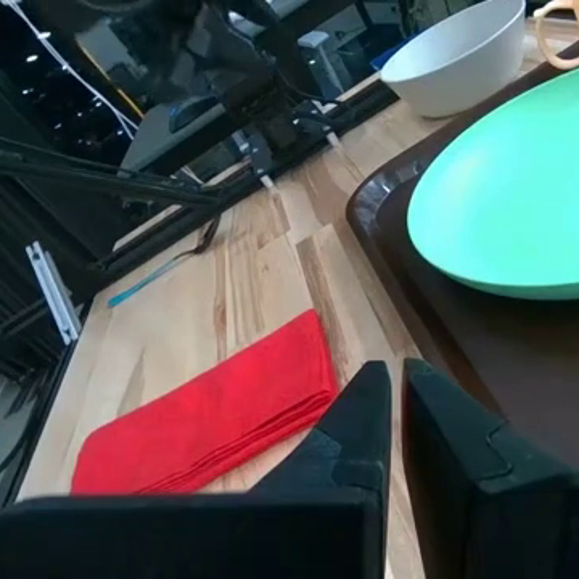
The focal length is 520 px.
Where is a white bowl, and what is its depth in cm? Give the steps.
Pixel: (457, 63)
Opposite edges: (400, 97), (521, 25)
Size in the image = √((521 − 400)² + (97 − 25)²) = 141 px
Physical size ≈ 13.9 cm
Depth = focal length × physical size / size in the image = 520 × 13.9 / 141 = 51.3 cm
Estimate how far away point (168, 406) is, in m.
0.429
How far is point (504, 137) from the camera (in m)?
0.426
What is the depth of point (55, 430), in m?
0.516
